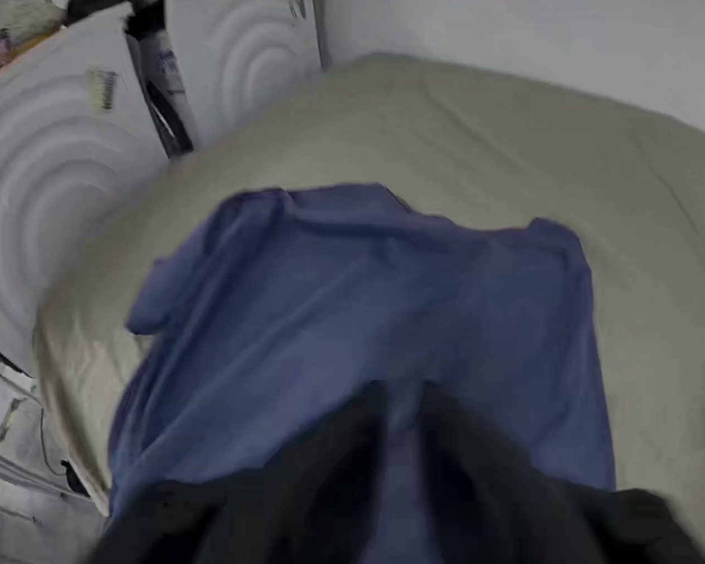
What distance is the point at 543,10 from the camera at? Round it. 55 cm
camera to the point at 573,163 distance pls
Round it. 35 cm
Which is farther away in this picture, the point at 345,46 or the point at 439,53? the point at 345,46
